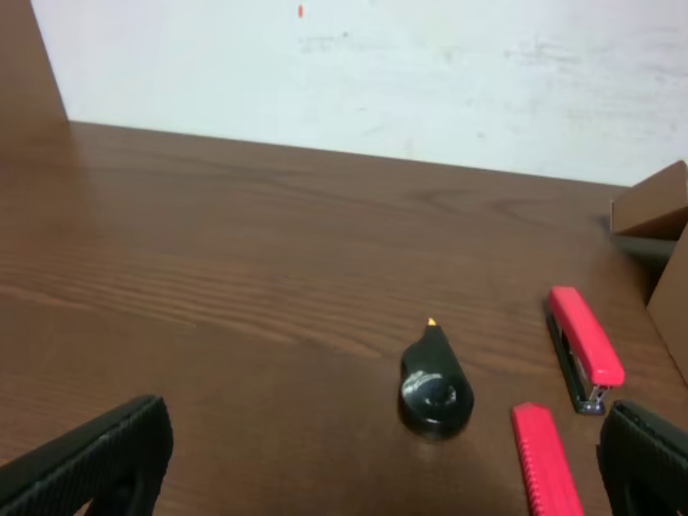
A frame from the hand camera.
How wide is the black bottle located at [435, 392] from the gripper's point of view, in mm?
~43mm
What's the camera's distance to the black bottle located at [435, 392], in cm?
~27.8cm
